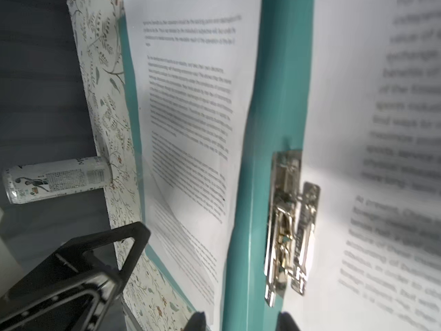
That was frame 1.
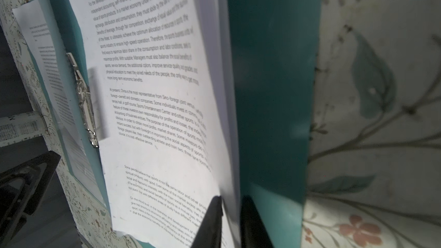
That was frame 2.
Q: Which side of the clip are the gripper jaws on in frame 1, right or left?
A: left
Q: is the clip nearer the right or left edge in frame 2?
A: left
